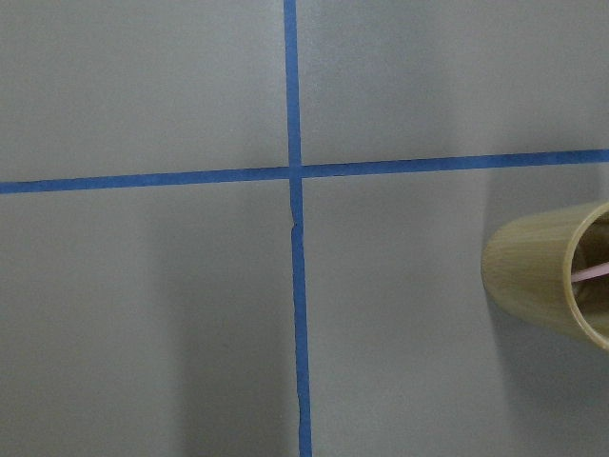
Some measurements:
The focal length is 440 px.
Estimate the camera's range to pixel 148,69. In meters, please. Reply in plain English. The camera depth at pixel 148,69 is 0.370m.
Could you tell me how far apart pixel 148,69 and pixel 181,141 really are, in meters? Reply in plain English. The actual distance between pixel 148,69 and pixel 181,141 is close to 0.067m.
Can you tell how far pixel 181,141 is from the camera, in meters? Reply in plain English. Along the camera's viewing axis, pixel 181,141 is 0.367m out.
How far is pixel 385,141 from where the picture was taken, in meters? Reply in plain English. The distance from the camera to pixel 385,141 is 0.354m.
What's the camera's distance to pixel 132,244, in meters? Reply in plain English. The picture puts pixel 132,244 at a depth of 0.368m.
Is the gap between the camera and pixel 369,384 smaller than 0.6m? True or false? true
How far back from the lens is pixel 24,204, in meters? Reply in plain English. The camera is separated from pixel 24,204 by 0.376m.
